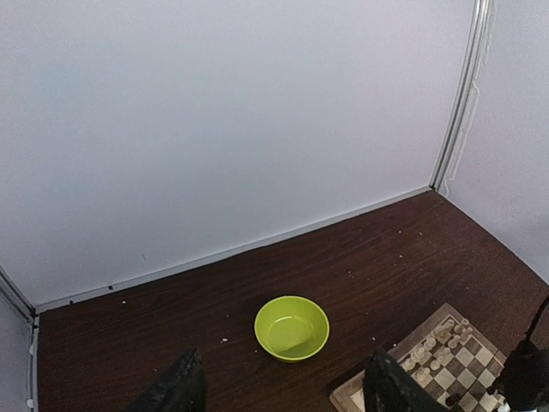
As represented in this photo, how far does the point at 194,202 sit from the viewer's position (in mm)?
519

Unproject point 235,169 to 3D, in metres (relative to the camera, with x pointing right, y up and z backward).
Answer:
(-0.087, 0.082, -0.523)

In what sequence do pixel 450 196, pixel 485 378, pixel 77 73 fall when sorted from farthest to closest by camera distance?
pixel 450 196 > pixel 485 378 > pixel 77 73

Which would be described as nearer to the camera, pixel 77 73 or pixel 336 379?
pixel 77 73

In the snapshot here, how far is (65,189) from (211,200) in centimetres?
26.9

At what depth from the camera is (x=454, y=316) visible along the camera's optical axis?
0.451 m

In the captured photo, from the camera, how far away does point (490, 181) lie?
704 millimetres

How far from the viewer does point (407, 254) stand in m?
0.613

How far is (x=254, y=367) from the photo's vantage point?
1.333 ft

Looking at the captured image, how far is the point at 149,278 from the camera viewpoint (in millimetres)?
533

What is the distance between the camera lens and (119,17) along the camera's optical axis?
29.0 centimetres

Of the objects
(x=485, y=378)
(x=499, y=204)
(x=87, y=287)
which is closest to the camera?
(x=485, y=378)

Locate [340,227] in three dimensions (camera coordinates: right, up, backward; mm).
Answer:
(138, -31, -684)

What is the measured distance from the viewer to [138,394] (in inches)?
13.72

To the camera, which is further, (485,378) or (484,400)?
(485,378)

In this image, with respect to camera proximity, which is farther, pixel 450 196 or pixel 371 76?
pixel 450 196

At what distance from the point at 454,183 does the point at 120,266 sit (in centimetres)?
96.5

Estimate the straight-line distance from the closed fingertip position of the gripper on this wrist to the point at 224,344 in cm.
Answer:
39.0

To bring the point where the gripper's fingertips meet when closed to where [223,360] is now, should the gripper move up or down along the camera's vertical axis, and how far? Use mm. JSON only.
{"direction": "down", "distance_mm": 179}

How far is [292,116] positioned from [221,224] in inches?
10.01

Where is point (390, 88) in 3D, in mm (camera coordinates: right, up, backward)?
(244, 282, -580)

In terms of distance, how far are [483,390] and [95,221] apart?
716 millimetres

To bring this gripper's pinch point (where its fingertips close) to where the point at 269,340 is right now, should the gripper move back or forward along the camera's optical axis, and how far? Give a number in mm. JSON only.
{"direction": "forward", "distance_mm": 339}

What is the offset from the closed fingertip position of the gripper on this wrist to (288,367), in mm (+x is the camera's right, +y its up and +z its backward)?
(8, -187, -316)

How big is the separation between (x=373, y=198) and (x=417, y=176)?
7.24 inches

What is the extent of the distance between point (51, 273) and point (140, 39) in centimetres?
45.6

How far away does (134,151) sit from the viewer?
413 mm
